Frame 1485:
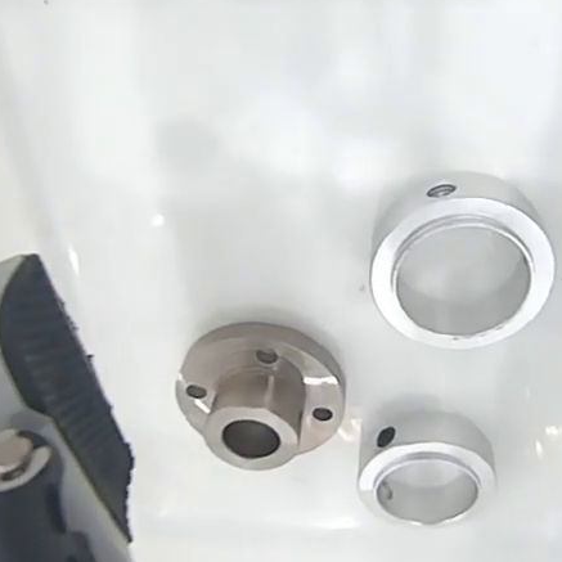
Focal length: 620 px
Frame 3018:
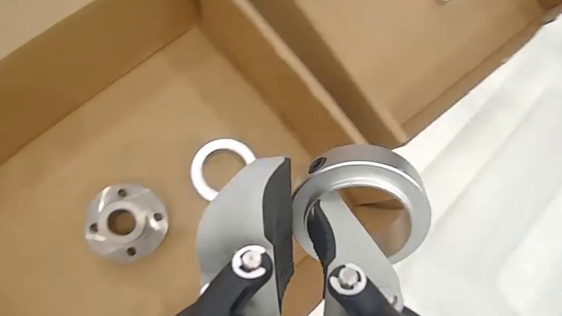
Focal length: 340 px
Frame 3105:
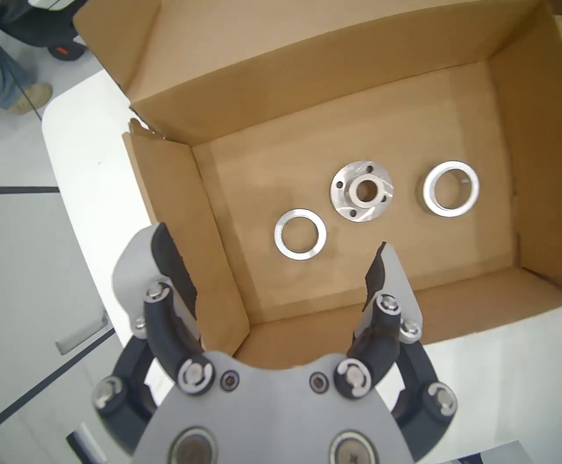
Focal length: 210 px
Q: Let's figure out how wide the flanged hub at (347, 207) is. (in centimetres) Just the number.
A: 5.6
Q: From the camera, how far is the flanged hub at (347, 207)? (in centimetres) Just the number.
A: 19.5
